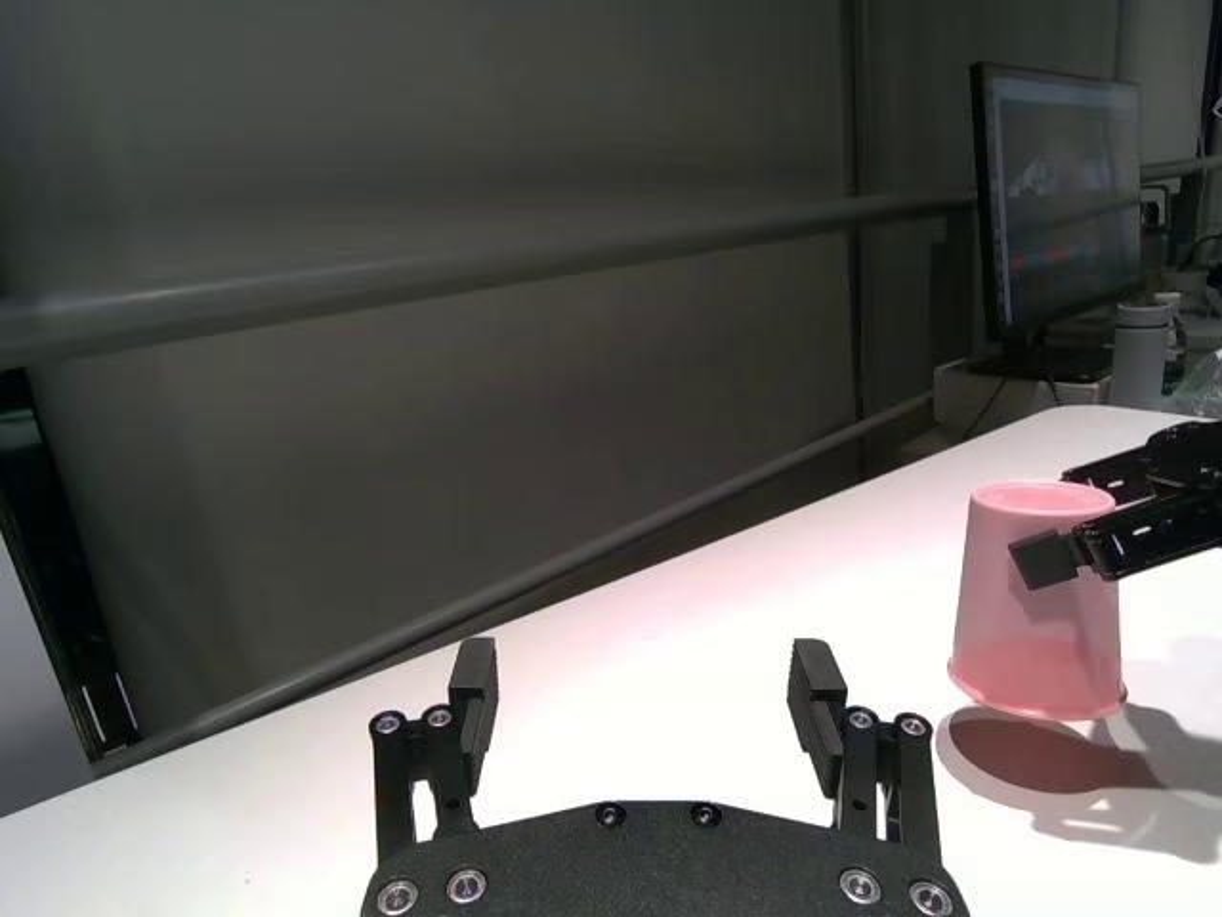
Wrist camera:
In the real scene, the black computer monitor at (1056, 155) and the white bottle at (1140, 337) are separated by 30.8 cm, point to point.
